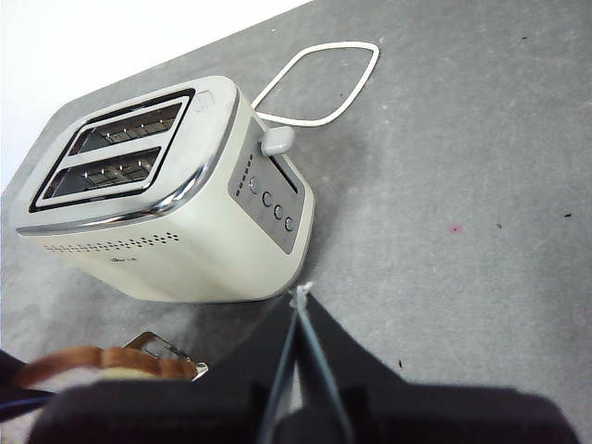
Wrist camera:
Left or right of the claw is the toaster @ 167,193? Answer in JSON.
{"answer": "left"}
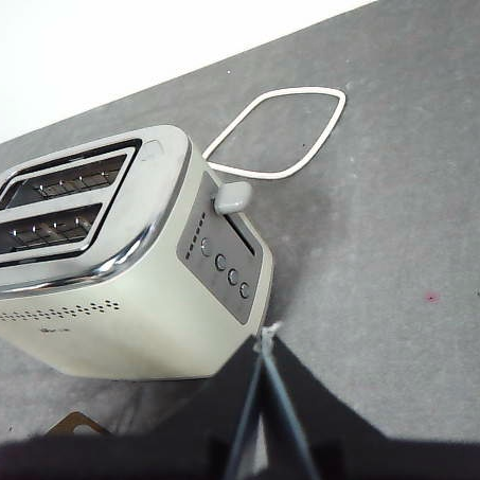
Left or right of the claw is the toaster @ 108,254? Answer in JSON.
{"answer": "left"}
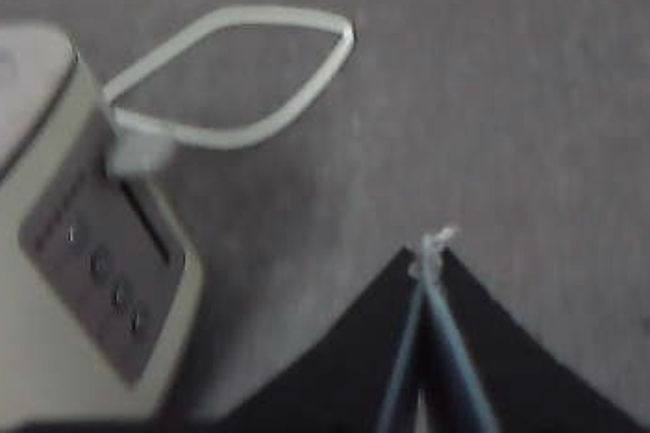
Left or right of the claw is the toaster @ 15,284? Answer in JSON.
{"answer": "left"}
